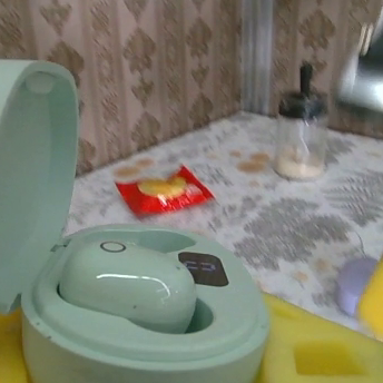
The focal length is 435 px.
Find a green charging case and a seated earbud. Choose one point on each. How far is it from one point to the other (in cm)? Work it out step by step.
Green charging case: at (147, 349), depth ~ 5.3 cm
Seated earbud: at (127, 288), depth ~ 6.2 cm
Offset in the image plane ~ 0.5 cm
Depth offset = 6.2 - 5.3 = 0.9 cm
Straight-line distance = sqrt(offset in the image plane**2 + depth offset**2) = sqrt(0.5**2 + 0.9**2) = 1.0 cm
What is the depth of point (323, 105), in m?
0.551
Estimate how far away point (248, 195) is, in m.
0.556
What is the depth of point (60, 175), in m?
0.098
